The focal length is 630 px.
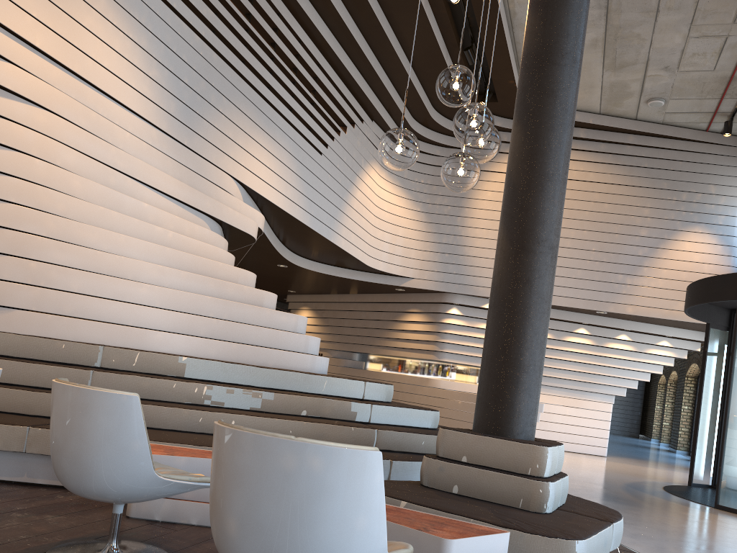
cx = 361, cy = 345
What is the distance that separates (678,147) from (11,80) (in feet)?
35.8

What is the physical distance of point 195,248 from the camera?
5.84m

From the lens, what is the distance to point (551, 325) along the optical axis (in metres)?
12.2

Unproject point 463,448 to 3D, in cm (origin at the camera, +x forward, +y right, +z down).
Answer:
(368, 60, 60)

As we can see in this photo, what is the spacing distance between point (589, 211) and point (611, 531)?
9.36 m

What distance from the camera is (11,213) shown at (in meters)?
4.41

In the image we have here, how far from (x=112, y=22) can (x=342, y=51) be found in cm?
444

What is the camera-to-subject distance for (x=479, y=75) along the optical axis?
2.61 meters

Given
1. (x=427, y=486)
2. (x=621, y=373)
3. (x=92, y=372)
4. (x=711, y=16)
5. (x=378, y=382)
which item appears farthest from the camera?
(x=621, y=373)

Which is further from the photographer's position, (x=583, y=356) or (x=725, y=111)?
(x=583, y=356)

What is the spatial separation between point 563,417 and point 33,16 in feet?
36.9

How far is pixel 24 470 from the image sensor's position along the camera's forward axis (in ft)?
12.8

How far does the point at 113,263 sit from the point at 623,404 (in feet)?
84.6

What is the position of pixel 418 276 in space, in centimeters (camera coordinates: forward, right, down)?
(1184, 107, -127)

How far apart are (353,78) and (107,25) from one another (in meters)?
4.91

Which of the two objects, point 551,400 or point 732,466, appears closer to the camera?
point 732,466

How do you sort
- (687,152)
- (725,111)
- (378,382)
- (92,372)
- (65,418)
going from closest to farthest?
(65,418), (92,372), (378,382), (725,111), (687,152)

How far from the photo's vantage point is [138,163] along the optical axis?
5.42 meters

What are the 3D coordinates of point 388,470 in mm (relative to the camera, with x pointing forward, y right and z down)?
(4672, 200, 923)

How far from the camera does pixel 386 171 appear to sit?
451 inches

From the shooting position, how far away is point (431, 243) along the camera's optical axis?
38.9ft

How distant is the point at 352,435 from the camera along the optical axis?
196 inches

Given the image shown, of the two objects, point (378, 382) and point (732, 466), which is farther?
point (732, 466)
